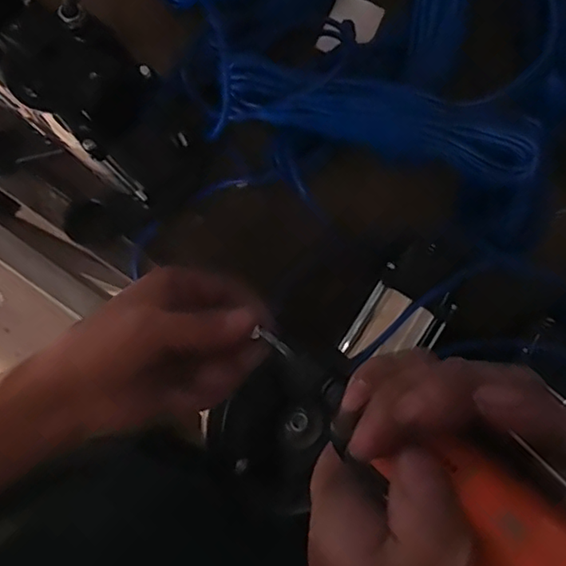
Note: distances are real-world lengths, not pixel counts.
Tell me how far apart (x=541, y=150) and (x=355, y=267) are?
9.31 inches

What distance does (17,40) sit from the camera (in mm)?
411

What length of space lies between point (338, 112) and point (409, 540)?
19.29 inches

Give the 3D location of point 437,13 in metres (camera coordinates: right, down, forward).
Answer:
(0.172, -0.299, 0.596)

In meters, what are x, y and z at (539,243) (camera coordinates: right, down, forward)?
(0.285, -0.045, 0.610)

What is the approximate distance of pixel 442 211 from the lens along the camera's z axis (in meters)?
0.608

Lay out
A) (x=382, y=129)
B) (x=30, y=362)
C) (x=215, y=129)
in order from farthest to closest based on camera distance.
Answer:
(x=382, y=129) > (x=215, y=129) > (x=30, y=362)

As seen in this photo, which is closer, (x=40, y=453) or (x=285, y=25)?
(x=40, y=453)

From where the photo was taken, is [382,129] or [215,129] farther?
[382,129]

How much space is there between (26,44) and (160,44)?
0.327 metres

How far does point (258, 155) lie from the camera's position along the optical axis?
2.007ft

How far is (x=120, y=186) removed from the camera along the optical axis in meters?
0.556

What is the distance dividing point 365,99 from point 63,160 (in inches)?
14.27

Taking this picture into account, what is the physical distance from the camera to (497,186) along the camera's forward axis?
59.5cm

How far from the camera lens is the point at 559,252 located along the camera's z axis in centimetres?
62.5

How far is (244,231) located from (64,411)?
0.356 meters

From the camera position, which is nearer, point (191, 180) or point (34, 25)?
point (34, 25)

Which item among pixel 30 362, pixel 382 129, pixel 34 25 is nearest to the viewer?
pixel 30 362

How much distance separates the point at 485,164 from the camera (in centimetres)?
58.8

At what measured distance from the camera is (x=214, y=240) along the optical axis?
0.642 meters

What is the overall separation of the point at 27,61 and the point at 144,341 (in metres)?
0.243

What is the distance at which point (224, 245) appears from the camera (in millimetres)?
644

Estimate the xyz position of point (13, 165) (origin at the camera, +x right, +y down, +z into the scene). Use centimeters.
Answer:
(-30.6, -13.6, 64.4)
